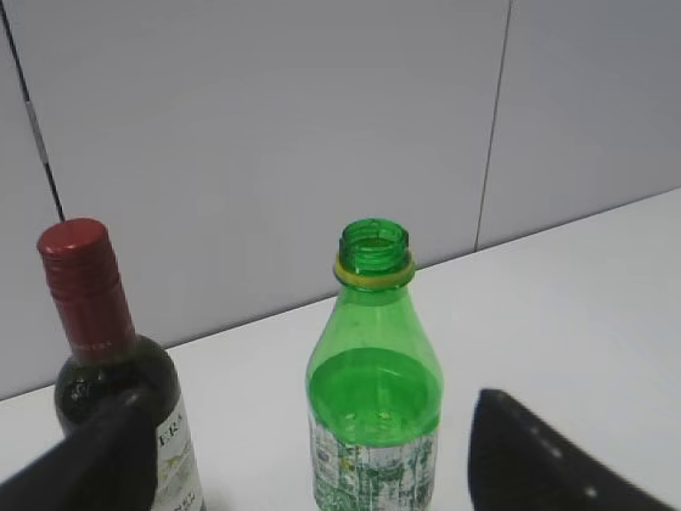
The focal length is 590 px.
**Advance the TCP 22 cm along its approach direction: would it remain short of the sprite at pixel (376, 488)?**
No.

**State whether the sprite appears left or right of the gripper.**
Looks like right.

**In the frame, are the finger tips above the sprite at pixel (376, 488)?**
Yes.

